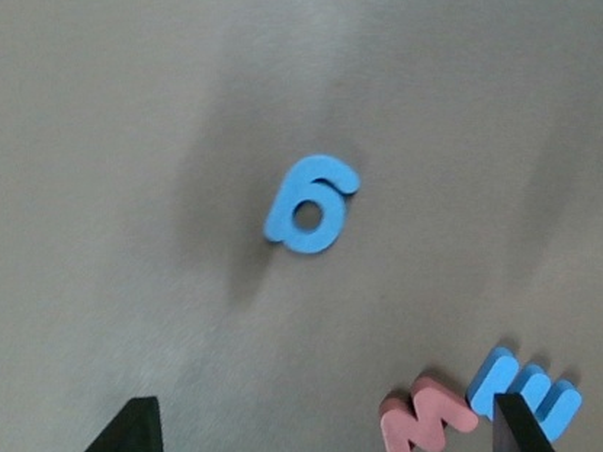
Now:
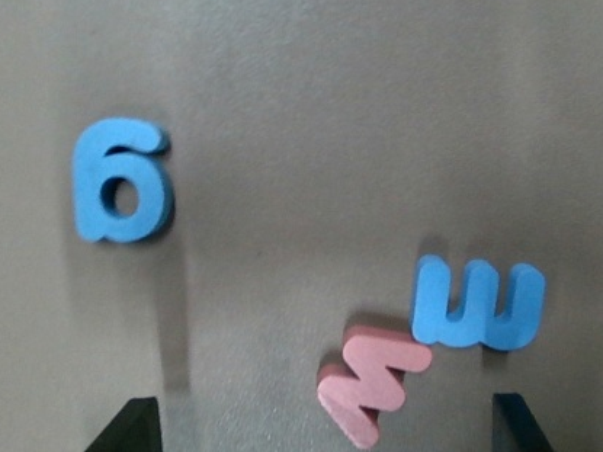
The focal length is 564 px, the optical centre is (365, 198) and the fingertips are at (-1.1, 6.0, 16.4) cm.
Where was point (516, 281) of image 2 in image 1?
[561, 393]
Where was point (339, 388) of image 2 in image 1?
[399, 421]
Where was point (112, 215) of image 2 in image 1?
[295, 228]
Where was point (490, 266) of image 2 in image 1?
[547, 376]
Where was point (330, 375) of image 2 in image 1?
[396, 408]
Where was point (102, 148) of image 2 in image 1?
[312, 176]
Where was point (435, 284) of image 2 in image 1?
[503, 373]
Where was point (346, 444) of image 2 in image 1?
out of view
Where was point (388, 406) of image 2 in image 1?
[429, 448]
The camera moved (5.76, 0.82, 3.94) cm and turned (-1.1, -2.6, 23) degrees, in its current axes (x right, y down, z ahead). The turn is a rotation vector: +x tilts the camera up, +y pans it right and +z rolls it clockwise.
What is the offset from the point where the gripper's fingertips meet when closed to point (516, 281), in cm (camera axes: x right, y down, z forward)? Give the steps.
Match in image 1: (561, 393)
Lens distortion: small
Without the rotation = (561, 393) rotated by (1.1, 2.6, -23) degrees = (648, 287)
Shift in x = 648 - 516 = 132 px
Pixels from centre = 648 - 365 = 283 px
Depth = (focal length · move right - pixels from centre · move ahead) / shift = (564 · 5.76 - 283 · 3.94) / 132 = (3248.64 - 1115.02) / 132 = 2133.62 / 132 = 16.2 cm
Right of the camera = (x - centre x) · depth / focal length = (516 - 365) · 16.2 / 564 = 4.3 cm
Down from the camera = (y - centre y) · depth / focal length = (281 - 198) · 16.2 / 564 = 2.4 cm
From the fingertips = (right, down, depth) - fingertips = (4.3, 2.4, 16.2) - (-1.1, 6.0, 16.4) = (5.4, -3.6, -0.2) cm
Between the fingers? no
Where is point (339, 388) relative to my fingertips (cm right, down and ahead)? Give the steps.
Match in image 1: (399, 421)
Lens distortion: small
Without the rotation = (399, 421) rotated by (1.1, 2.6, -23) degrees = (506, 374)
Shift in x = 506 - 339 = 167 px
Pixels from centre = 506 - 365 = 141 px
Depth = (focal length · move right - pixels from centre · move ahead) / shift = (564 · 5.76 - 141 · 3.94) / 167 = (3248.64 - 555.54) / 167 = 2693.1 / 167 = 16.1 cm
Right of the camera = (x - centre x) · depth / focal length = (339 - 365) · 16.1 / 564 = -0.7 cm
Down from the camera = (y - centre y) · depth / focal length = (388 - 198) · 16.1 / 564 = 5.4 cm
From the fingertips = (right, down, depth) - fingertips = (-0.7, 5.4, 16.1) - (-1.1, 6.0, 16.4) = (0.4, -0.6, -0.3) cm
Between the fingers? yes
